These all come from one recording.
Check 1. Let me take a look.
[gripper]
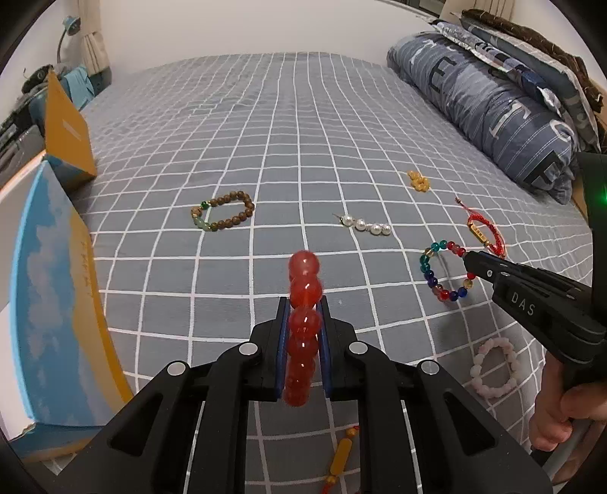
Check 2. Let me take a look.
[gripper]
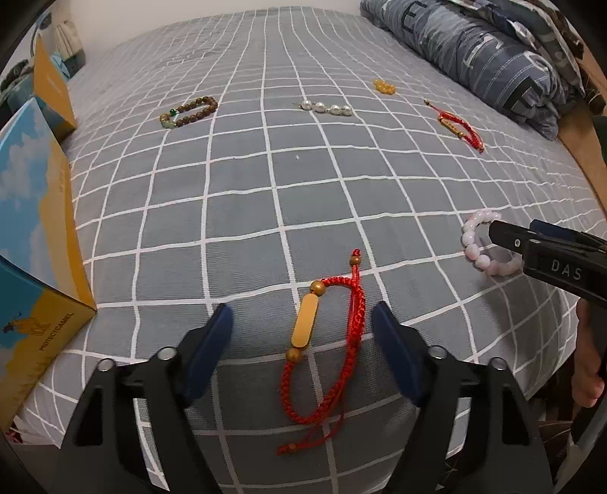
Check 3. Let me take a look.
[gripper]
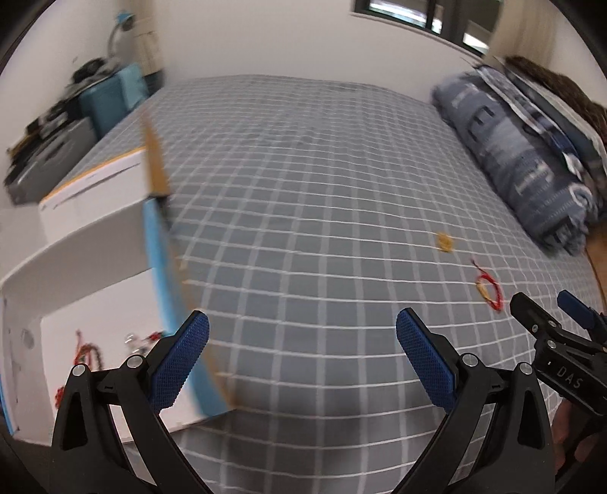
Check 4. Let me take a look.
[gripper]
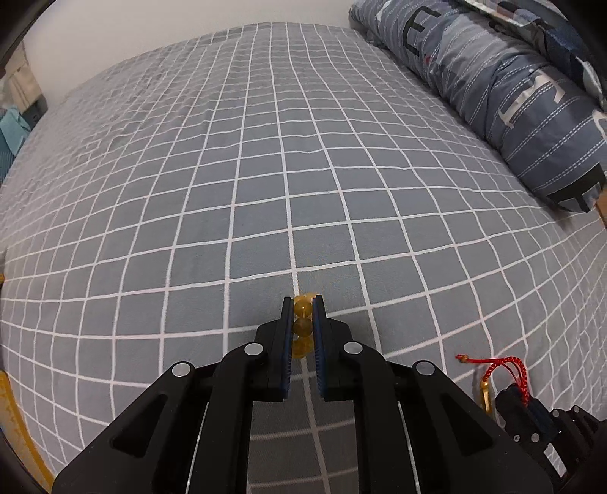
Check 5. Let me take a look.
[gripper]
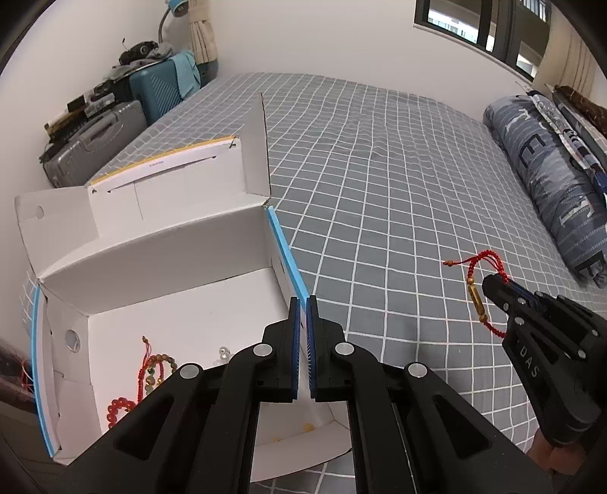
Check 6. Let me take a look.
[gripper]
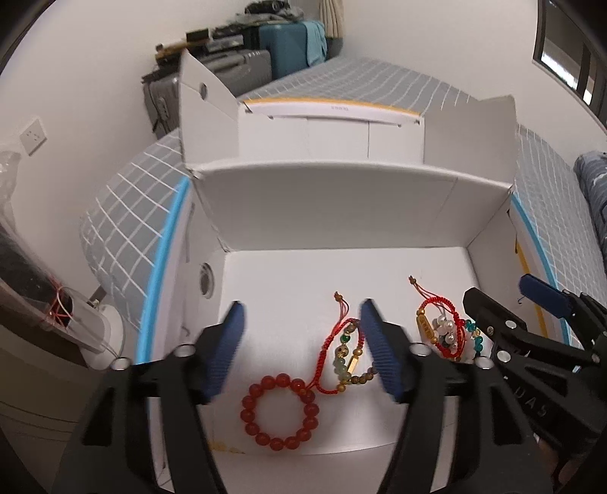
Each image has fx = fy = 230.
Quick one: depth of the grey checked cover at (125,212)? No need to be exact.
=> 30 cm
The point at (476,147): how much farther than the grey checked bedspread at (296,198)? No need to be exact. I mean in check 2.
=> 6 cm
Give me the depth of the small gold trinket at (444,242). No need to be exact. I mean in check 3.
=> 37 cm
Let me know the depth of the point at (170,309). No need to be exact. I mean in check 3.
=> 16 cm
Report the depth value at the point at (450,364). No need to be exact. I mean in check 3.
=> 6 cm
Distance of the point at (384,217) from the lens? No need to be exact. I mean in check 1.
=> 25 cm
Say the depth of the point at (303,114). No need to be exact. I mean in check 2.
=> 21 cm
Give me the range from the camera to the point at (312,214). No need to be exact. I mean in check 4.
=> 20 cm
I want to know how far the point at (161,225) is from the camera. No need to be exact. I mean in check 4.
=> 19 cm
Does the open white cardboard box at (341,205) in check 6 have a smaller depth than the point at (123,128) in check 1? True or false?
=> True
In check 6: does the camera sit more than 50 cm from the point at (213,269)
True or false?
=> False
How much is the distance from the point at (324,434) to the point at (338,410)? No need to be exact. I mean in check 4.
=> 2 cm
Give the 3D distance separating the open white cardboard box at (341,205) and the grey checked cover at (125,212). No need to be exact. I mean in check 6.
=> 34 cm
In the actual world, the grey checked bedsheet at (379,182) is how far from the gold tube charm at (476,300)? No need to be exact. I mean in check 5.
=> 38 cm
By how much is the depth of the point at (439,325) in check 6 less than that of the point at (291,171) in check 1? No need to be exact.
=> 8 cm
